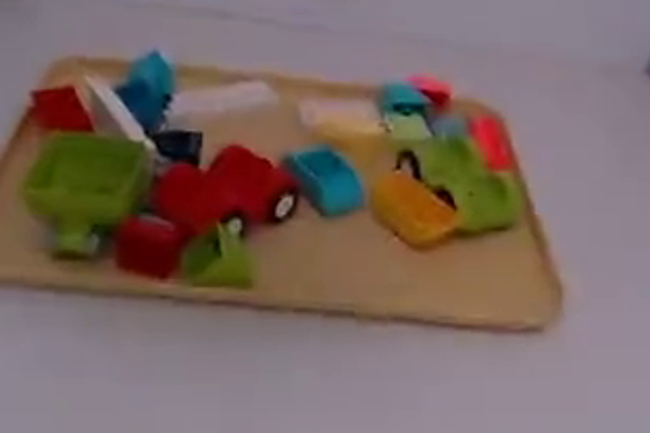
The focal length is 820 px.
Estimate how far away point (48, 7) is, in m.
0.78
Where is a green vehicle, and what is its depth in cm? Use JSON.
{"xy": [86, 182], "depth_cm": 52.0}
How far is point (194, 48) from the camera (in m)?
0.75
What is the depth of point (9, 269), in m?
0.48
